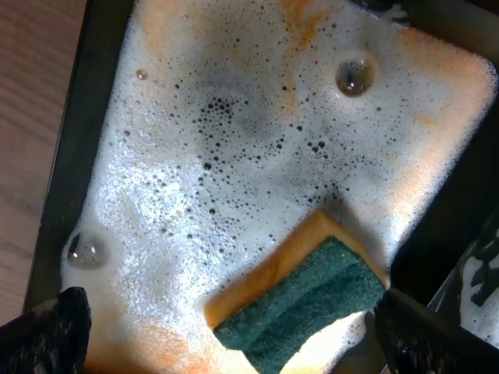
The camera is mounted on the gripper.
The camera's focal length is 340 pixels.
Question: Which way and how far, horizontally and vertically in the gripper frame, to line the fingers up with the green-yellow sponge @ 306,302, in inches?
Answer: 1.5in to the right; 2.3in down.

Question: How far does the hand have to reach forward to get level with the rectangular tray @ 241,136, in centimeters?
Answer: 9.6cm.

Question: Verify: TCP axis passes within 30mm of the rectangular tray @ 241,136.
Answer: Yes.

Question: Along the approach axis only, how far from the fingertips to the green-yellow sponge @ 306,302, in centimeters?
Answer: 6.1cm.

